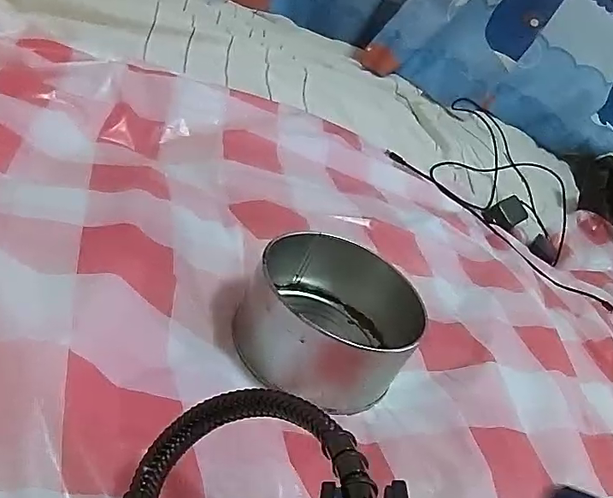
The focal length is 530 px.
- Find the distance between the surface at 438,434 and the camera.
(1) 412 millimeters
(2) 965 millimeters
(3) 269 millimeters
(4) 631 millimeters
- 3
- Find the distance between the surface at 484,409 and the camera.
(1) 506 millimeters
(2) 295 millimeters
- 2
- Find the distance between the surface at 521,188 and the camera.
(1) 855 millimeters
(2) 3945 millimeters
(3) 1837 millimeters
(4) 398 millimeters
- 1
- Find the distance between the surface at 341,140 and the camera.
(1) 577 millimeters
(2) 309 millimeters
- 1
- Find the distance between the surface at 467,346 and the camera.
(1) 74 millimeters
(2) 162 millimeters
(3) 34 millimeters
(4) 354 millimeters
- 4
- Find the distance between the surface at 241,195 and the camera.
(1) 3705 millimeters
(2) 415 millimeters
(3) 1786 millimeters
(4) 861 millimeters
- 2
